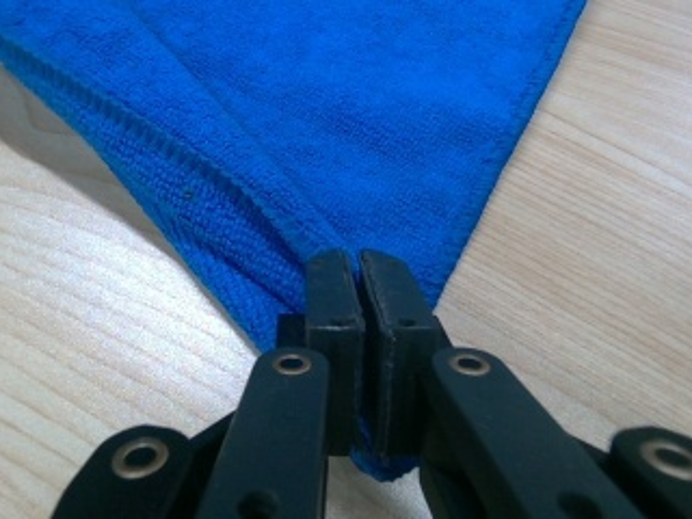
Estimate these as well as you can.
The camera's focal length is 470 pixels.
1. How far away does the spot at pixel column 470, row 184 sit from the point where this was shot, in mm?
The camera is 129 millimetres from the spot at pixel column 470, row 184.
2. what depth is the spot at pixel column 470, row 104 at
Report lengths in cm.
15 centimetres or so.
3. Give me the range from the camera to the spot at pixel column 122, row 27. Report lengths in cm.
That's 14 centimetres.
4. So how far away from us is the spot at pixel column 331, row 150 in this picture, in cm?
Roughly 13 centimetres from the viewpoint.
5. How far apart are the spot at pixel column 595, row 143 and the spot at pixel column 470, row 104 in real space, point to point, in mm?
About 43 millimetres apart.
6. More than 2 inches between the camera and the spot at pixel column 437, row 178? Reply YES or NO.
YES
